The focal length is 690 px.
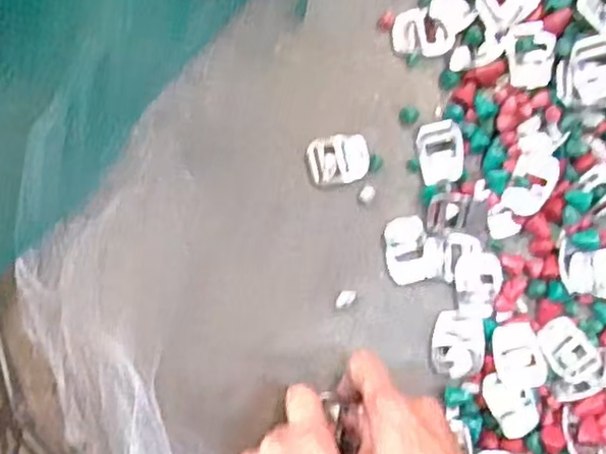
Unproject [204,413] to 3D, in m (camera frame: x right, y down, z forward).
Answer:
(-0.062, 0.117, 0.431)

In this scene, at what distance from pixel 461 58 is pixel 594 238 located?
14.6 centimetres

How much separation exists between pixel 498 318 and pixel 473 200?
0.080 m

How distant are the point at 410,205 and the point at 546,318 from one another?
0.373 feet

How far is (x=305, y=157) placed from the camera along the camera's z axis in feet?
1.492

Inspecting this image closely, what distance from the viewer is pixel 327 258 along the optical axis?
451 mm

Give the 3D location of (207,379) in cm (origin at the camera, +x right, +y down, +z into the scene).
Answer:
(-6.1, 9.6, 43.6)

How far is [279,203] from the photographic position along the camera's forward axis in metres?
0.451

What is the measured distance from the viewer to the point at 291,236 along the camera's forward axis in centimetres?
45.2

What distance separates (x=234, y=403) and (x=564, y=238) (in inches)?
9.38

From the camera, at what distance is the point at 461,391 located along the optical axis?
44.1 cm

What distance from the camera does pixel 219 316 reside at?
441mm

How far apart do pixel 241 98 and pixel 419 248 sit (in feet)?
0.496

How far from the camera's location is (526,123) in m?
0.444

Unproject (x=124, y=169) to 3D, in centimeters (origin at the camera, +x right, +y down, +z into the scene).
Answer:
(-10.5, -3.4, 40.5)

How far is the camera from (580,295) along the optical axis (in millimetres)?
449

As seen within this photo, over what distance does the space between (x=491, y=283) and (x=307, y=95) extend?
174 millimetres

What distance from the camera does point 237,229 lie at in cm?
44.5
